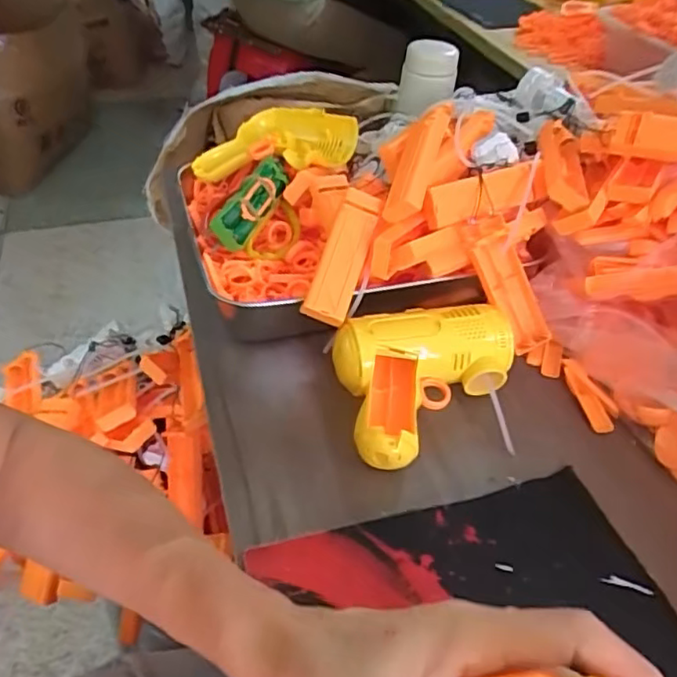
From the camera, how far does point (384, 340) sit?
0.445 m

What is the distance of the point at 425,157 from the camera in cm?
50.6

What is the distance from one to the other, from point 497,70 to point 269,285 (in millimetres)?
965

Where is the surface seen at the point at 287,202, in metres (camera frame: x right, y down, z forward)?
(-0.047, -0.126, 0.575)

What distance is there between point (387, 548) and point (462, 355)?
0.489ft

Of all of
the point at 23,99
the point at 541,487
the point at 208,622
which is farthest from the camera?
the point at 23,99

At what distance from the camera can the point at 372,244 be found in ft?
1.502

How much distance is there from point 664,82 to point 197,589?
0.553 m

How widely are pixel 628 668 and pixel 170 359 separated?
1.580ft

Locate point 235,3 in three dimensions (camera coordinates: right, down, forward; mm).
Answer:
(-330, -1071, 1977)

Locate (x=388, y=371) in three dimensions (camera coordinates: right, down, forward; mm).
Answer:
(36, 24, 449)

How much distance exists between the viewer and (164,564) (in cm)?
26.5

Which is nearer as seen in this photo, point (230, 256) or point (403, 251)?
point (403, 251)

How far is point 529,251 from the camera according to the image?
54.5cm

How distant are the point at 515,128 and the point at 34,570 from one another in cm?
58.0

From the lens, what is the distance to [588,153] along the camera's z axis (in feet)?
1.759

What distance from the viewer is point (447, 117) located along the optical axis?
0.521m

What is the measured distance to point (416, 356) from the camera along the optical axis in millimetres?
451

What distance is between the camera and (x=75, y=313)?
1.697 m

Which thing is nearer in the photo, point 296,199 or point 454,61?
point 296,199

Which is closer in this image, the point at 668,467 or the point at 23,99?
the point at 668,467

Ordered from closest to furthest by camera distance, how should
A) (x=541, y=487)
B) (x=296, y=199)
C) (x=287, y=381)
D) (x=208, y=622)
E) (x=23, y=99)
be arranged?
(x=208, y=622) → (x=541, y=487) → (x=287, y=381) → (x=296, y=199) → (x=23, y=99)

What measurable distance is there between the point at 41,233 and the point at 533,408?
1.846m
